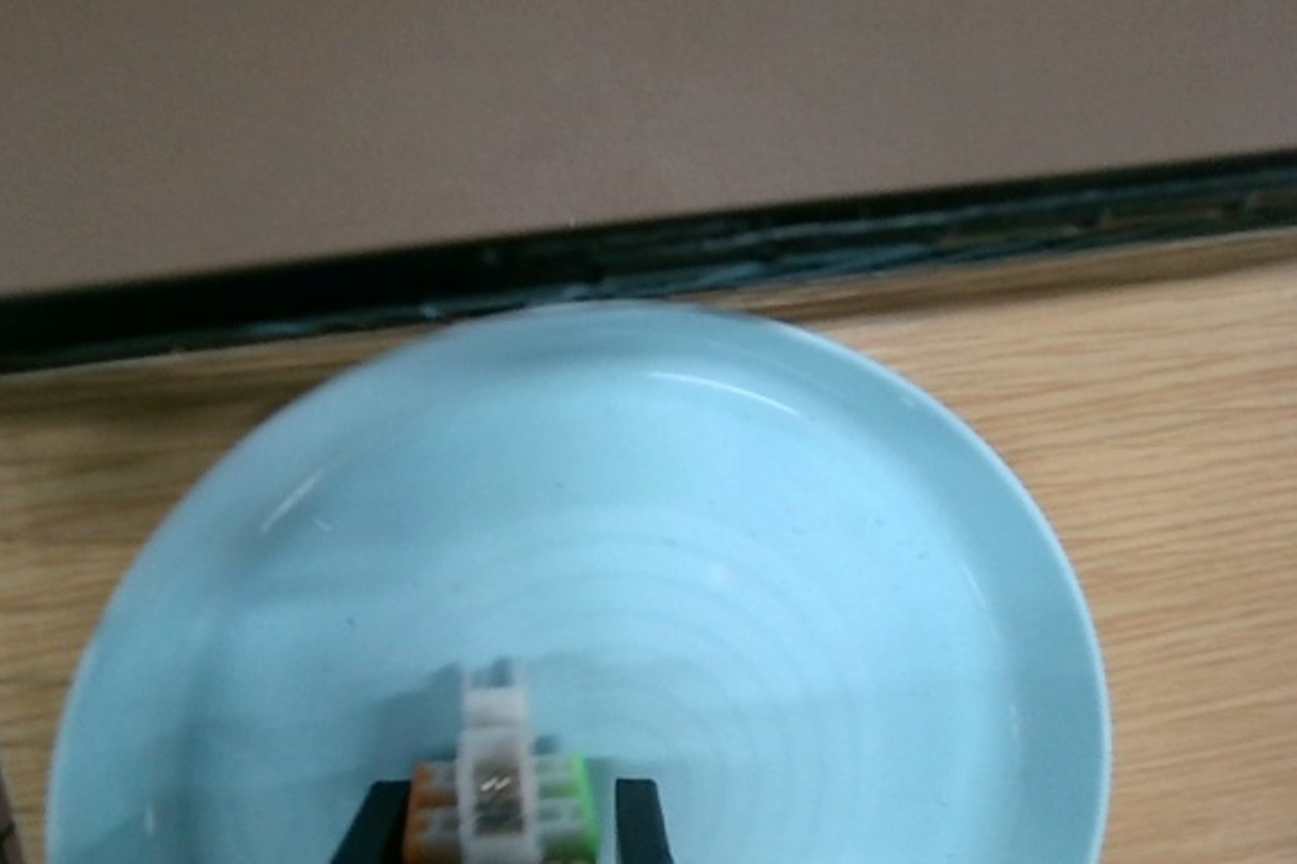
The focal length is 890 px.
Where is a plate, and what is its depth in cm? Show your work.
Pixel: (780, 599)
Endpoints: (115, 595), (1100, 677)
Size in pixels = sqrt((1100 - 115)**2 + (677 - 595)**2) = 988 px
Actual size ~ 17.3 cm
Distance from the camera = focal length * actual size / size in pixels = 890 * 17.3 / 988 = 15.6 cm
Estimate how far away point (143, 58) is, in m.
0.28
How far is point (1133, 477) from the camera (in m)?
0.18
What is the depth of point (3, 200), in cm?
28.6
